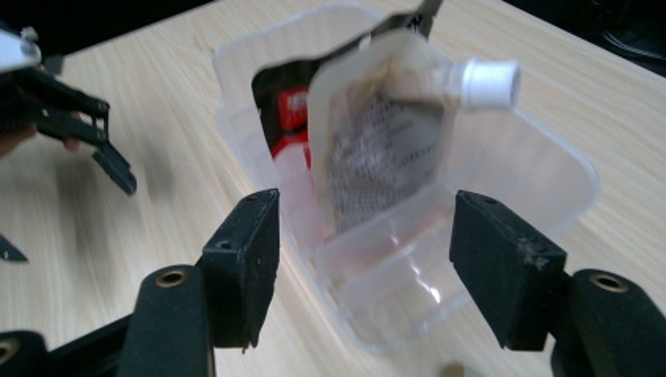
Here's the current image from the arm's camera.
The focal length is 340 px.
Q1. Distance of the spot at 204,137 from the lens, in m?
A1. 0.330 metres.

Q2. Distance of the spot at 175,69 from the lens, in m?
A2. 0.400 metres.

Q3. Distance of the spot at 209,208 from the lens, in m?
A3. 0.282 metres.

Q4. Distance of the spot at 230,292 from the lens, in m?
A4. 0.070 metres.

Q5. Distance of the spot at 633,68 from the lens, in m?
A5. 0.334 metres.

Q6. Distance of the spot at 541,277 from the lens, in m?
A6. 0.069 metres.

